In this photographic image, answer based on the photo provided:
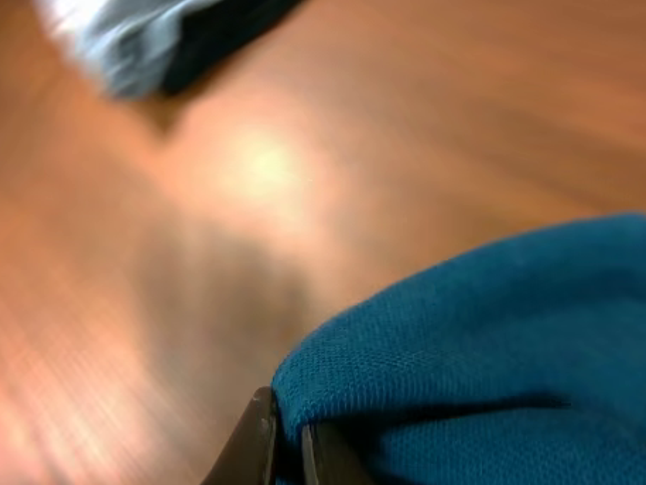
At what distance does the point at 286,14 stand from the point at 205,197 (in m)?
0.194

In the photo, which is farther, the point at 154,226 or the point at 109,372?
the point at 154,226

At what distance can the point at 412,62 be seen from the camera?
387mm

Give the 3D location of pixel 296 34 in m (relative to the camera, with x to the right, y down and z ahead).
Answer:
(-0.026, -0.195, 0.429)

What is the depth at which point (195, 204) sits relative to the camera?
1.328 ft

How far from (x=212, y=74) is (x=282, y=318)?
0.253 meters

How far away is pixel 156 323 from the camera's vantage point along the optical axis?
38.1cm

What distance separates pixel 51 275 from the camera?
0.427 m

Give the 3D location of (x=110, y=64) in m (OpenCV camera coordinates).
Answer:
(-0.185, -0.156, 0.388)

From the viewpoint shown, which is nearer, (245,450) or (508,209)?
(245,450)

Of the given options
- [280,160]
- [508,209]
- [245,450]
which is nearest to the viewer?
[245,450]

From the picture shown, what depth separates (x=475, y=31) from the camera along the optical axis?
1.246 feet

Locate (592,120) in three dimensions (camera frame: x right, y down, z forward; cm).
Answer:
(19.1, -8.6, 33.4)

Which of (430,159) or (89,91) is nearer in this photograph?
(430,159)

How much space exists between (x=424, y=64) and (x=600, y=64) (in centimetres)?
12.6

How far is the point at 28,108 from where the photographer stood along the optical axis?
505mm

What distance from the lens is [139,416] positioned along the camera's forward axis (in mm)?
362

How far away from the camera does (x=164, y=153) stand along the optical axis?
431 millimetres

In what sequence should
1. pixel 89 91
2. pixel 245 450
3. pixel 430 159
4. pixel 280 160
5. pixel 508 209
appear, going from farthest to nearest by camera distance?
1. pixel 89 91
2. pixel 280 160
3. pixel 430 159
4. pixel 508 209
5. pixel 245 450

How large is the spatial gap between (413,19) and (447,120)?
0.106 meters

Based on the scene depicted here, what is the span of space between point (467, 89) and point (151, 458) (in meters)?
0.380

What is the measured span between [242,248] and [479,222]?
18.6cm

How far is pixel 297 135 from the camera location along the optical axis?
0.397m
